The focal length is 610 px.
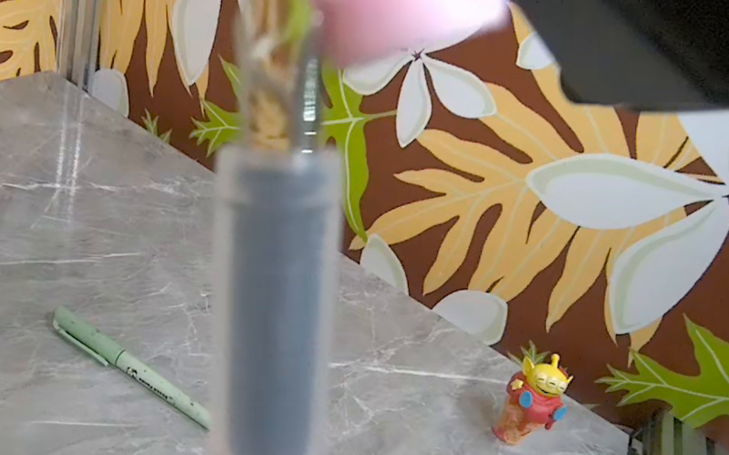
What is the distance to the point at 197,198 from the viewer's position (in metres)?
0.607

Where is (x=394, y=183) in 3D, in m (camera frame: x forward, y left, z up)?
(0.653, -0.024, 0.037)

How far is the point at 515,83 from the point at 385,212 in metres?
0.164

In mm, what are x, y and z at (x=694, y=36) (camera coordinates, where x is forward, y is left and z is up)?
(89, -39, 21)

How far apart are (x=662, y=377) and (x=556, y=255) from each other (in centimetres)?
14.3

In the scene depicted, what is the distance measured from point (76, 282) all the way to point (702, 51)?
44.1 centimetres

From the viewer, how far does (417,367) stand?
0.529 m

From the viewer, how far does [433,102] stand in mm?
616

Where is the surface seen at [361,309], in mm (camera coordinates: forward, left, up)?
(565, 6, -71)

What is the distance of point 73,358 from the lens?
380mm

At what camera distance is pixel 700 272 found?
22.78 inches

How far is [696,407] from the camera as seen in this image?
612mm

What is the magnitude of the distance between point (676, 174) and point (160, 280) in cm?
42.3

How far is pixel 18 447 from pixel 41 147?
0.340 m

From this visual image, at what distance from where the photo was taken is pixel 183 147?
73.7 cm

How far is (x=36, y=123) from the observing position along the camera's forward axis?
0.595 meters

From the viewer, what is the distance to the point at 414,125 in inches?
24.72
